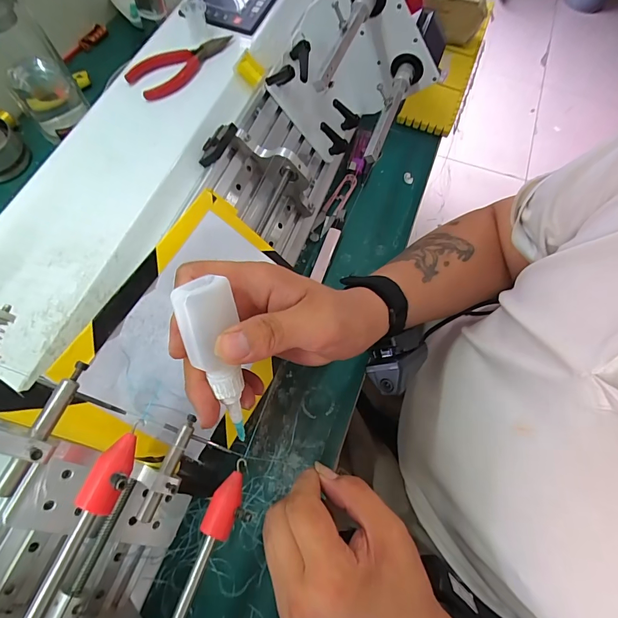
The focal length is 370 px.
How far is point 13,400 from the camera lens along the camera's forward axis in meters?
0.223

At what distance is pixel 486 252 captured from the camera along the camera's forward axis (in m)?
0.374

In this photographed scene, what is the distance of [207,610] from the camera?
32.5 cm

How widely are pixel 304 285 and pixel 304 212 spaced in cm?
21.2

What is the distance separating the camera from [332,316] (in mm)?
231

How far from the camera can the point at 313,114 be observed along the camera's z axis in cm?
46.4

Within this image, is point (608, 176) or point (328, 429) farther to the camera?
point (328, 429)

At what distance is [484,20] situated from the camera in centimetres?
59.9

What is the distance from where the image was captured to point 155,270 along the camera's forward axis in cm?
29.1

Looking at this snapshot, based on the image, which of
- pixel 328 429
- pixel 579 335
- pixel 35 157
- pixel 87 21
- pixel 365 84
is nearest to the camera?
pixel 579 335

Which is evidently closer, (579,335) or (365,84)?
(579,335)

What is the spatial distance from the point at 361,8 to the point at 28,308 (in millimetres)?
408

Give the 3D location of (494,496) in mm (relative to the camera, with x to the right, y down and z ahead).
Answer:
(137, 139, 272)

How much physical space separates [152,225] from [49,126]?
326 millimetres

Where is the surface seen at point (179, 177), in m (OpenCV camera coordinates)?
(-0.125, -0.127, 0.355)

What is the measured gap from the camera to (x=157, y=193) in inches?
13.46

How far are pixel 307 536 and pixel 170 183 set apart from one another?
316 millimetres

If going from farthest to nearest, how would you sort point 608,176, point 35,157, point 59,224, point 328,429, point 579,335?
point 35,157, point 328,429, point 59,224, point 608,176, point 579,335

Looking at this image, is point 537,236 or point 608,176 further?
point 537,236

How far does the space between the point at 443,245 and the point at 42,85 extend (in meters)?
0.545

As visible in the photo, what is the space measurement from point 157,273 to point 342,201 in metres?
0.286

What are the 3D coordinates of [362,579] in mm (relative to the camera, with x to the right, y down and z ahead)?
(33, 165, 225)

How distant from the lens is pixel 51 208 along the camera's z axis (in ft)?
1.057
